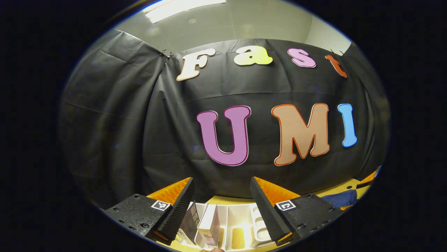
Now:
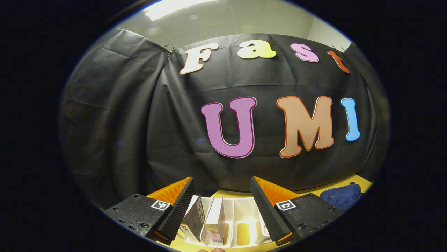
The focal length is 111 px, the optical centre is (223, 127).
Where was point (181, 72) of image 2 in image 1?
[177, 78]
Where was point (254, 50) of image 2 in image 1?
[250, 56]
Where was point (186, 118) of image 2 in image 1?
[181, 125]
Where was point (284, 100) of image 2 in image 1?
[279, 108]
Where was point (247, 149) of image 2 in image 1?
[241, 158]
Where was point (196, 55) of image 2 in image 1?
[193, 61]
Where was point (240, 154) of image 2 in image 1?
[235, 162]
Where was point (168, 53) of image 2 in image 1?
[166, 58]
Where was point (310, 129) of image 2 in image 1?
[305, 137]
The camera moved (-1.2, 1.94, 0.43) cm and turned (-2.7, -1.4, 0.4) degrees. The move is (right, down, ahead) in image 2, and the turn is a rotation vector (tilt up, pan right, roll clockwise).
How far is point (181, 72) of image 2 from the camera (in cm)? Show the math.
Match in image 1: (177, 78)
Lens distortion: too large to triangulate
Depth ≈ 68.6 cm
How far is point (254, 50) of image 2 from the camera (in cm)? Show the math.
Match in image 1: (250, 56)
Lens distortion: too large to triangulate
Depth ≈ 55.2 cm
